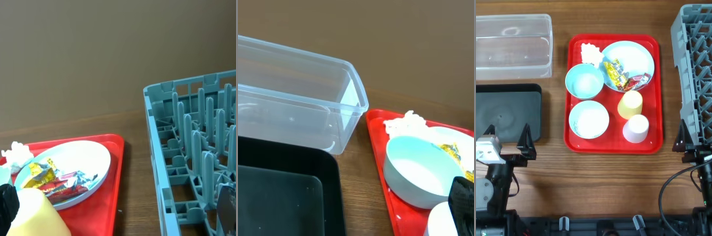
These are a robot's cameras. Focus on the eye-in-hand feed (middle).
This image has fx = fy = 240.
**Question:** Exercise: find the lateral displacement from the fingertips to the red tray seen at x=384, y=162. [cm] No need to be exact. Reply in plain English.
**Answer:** The off-center distance of the red tray seen at x=384, y=162 from the gripper centerline is 7 centimeters to the right.

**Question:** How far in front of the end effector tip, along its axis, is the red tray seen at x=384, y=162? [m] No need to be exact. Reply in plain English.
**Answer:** Moving straight along its axis, the tool tip reaches the level of the red tray seen at x=384, y=162 after 0.21 meters.

